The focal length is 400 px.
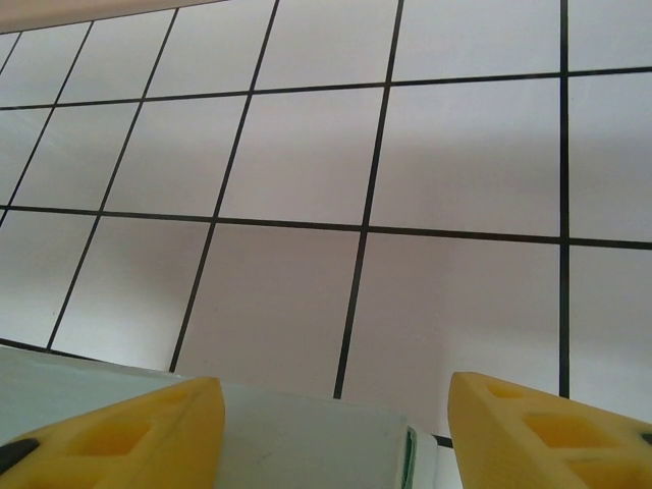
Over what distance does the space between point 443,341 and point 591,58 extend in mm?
178

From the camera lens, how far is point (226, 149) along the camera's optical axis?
0.911 feet

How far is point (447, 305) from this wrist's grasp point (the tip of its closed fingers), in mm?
122

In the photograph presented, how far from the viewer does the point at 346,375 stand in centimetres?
20.2

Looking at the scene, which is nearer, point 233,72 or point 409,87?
point 409,87

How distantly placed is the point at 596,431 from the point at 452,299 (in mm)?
136

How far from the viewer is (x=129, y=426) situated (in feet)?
0.234

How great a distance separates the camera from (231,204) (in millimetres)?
260

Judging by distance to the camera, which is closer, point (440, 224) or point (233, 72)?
point (440, 224)

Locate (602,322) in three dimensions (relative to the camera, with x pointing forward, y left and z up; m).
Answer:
(0.177, -0.123, -0.033)

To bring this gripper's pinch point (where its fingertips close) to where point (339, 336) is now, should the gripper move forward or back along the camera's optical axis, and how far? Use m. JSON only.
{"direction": "forward", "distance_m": 0.117}

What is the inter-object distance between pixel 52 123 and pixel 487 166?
35.7cm

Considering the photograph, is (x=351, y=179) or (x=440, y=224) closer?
(x=440, y=224)

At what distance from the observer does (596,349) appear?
0.573 ft

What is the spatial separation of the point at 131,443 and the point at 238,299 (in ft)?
0.537

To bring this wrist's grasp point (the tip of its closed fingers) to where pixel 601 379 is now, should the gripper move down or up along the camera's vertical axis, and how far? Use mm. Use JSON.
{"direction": "down", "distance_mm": 21}

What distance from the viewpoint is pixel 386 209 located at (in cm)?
22.7

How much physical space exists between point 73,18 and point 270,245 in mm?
354

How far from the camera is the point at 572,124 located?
212 millimetres

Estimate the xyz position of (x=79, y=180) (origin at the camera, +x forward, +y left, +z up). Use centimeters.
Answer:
(31.2, 19.2, 5.3)

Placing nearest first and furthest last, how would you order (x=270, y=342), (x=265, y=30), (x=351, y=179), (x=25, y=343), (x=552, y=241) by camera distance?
(x=552, y=241)
(x=270, y=342)
(x=351, y=179)
(x=25, y=343)
(x=265, y=30)

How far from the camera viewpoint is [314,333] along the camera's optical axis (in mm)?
214

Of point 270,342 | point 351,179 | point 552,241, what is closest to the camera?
point 552,241

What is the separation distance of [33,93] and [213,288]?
0.298m

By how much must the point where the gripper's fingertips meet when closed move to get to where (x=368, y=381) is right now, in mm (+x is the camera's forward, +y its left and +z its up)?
(105, -19, -31)

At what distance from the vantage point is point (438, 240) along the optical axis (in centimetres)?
21.2

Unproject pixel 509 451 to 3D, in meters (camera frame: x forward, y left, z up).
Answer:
(0.063, -0.029, -0.032)
